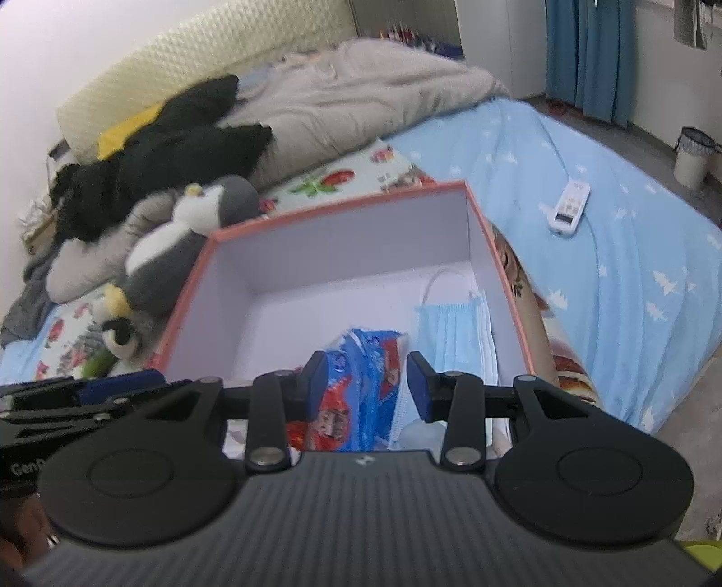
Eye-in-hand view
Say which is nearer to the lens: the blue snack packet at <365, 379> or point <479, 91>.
That would be the blue snack packet at <365, 379>.
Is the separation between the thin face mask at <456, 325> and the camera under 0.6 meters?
yes
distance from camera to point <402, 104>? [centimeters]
The depth is 67.0 centimeters.
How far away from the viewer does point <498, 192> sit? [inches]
About 18.8 inches from the camera.
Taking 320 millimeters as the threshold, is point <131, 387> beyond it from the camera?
no
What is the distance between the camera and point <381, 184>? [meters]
0.564 meters, roughly.
